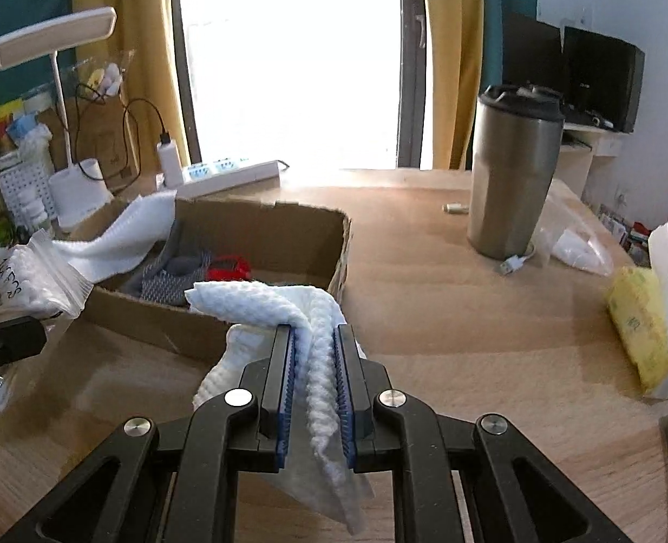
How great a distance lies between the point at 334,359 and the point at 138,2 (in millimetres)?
693

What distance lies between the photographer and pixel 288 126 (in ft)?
4.36

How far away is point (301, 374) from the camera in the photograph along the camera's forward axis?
0.386ft

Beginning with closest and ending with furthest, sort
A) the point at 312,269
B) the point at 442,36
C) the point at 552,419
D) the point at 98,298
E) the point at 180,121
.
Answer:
the point at 552,419 < the point at 98,298 < the point at 312,269 < the point at 180,121 < the point at 442,36

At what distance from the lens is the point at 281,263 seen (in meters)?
0.30

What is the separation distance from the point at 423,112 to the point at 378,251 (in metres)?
1.06

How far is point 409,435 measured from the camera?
0.07 metres

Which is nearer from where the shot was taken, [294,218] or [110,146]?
[294,218]

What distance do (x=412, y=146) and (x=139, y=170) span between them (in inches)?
41.66

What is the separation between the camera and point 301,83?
120.9cm

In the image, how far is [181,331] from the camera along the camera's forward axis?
0.661ft

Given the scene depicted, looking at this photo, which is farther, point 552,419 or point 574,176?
point 574,176

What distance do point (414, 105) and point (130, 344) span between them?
123.8 centimetres

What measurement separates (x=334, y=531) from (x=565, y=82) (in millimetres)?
1906

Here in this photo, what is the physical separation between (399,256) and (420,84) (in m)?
1.05

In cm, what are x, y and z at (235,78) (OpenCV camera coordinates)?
(-40.8, -80.8, 119.0)

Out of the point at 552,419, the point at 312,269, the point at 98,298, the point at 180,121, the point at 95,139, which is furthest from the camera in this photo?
the point at 180,121

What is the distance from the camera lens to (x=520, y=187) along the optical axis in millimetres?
262

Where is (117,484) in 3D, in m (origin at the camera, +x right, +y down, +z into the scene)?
(-0.041, 0.043, 0.045)

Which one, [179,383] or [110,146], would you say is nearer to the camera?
[179,383]

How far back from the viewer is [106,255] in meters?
0.26

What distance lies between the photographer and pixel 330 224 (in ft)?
0.90

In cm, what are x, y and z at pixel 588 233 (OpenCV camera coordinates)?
(28.2, -3.4, 28.7)
